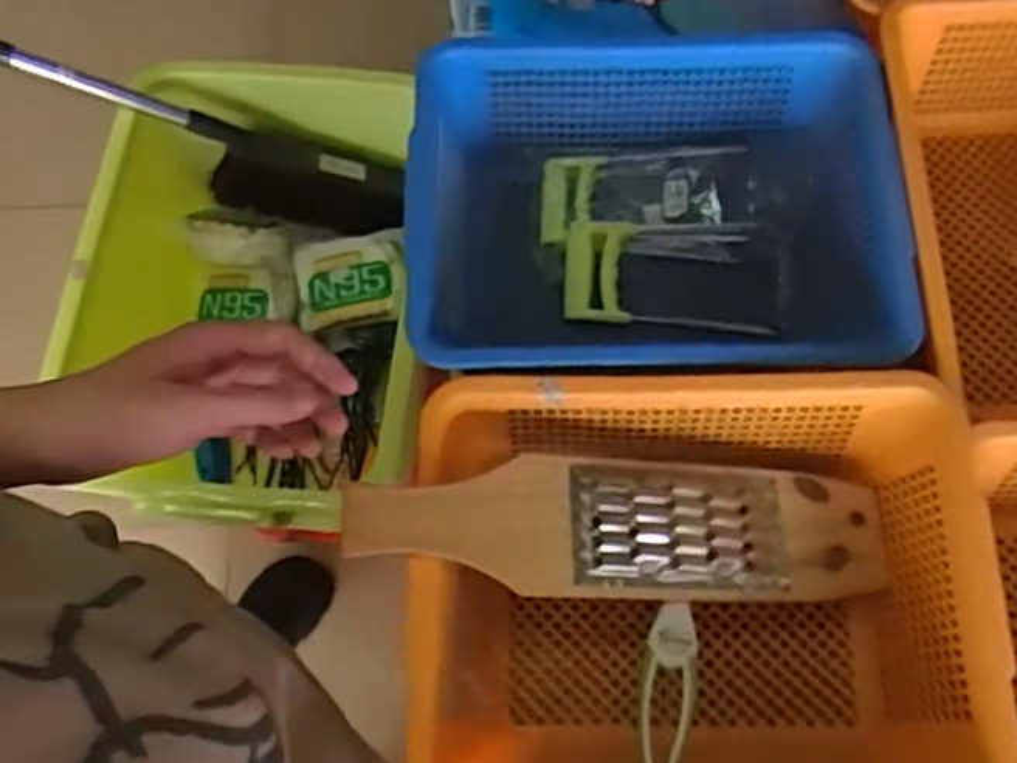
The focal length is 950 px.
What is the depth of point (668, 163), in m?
0.706
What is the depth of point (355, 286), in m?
1.149
